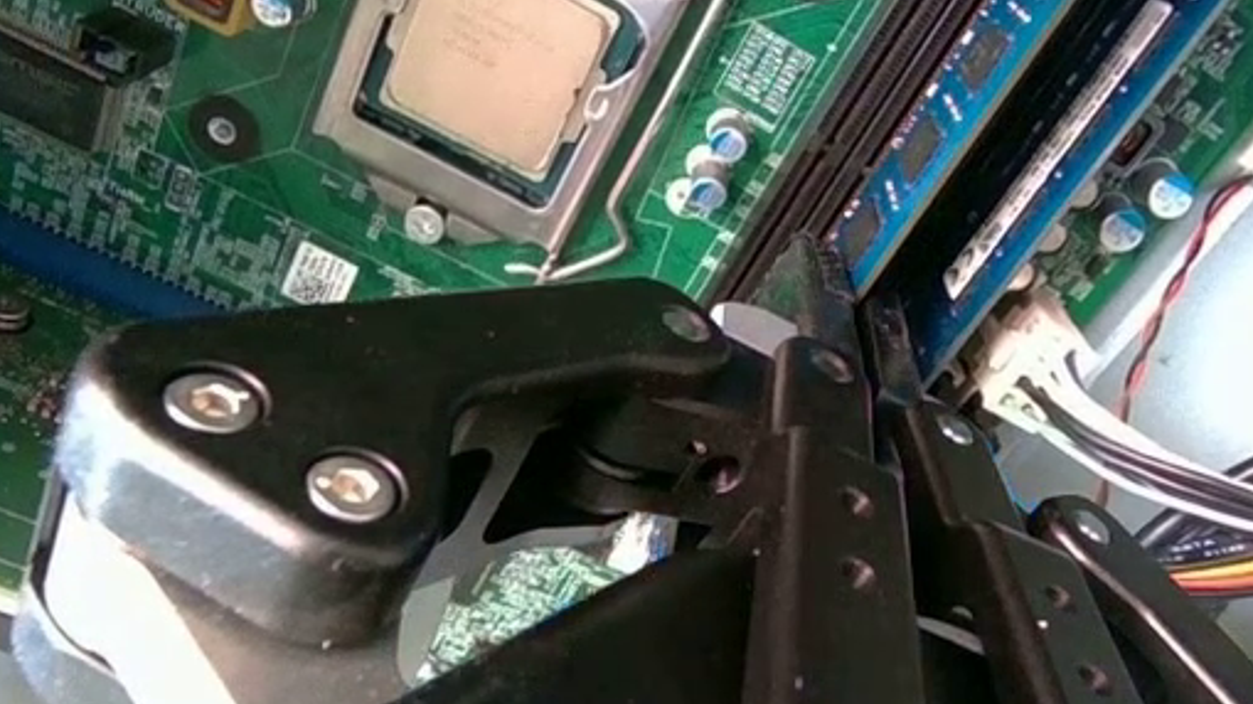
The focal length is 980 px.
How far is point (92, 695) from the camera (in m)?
0.082
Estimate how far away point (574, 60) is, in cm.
15.7
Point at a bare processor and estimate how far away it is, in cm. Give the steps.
Position in the image: (496, 40)
Edge pixels: (406, 6), (578, 102)
Size in pixels = √((578 - 406)² + (102 - 6)²) = 197 px
Real size ≈ 3.0 cm
Depth = focal length × real size / size in pixels = 980 × 3.0 / 197 = 14.9 cm
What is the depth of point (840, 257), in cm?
16.5
